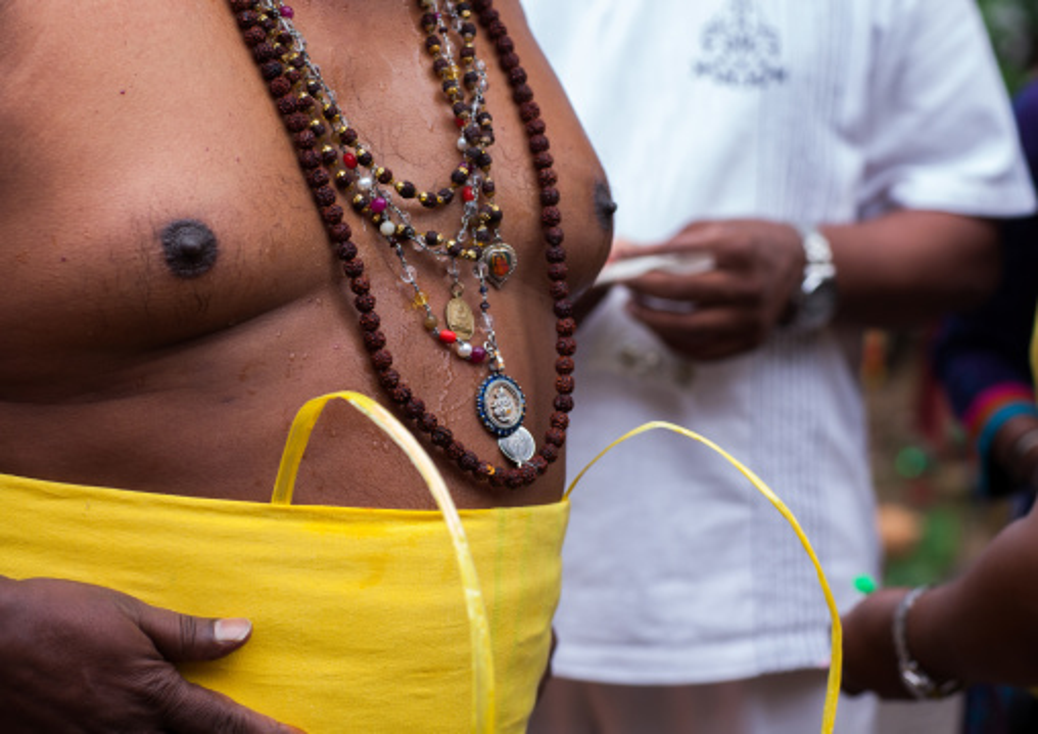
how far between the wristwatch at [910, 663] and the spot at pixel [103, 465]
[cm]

It comes to 51.6 centimeters.

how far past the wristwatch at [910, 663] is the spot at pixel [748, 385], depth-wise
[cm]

Approximately 22.2 centimeters.

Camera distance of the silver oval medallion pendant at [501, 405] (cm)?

103.4 centimeters.

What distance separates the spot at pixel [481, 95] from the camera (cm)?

Estimated at 108.7 centimeters.

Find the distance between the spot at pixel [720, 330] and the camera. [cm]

Approximately 134.4 centimeters.

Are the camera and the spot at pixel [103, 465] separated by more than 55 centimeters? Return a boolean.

True

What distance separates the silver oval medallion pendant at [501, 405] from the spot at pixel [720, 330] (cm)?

Roughly 34.8 centimeters.

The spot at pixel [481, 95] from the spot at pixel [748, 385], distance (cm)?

40.0 centimeters or so.

